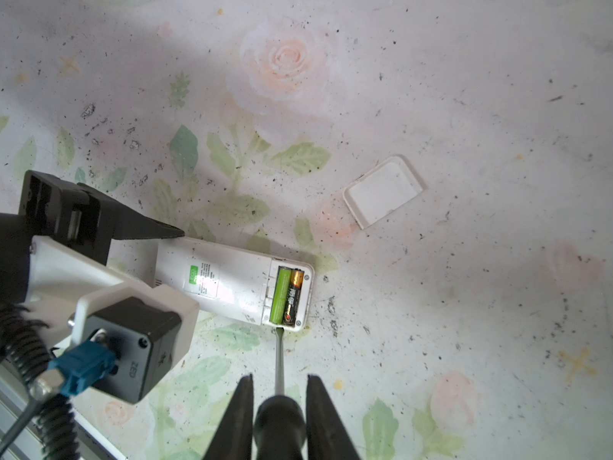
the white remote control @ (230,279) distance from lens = 20.8 cm.
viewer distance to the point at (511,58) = 23.4 cm.
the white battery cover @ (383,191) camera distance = 22.5 cm.
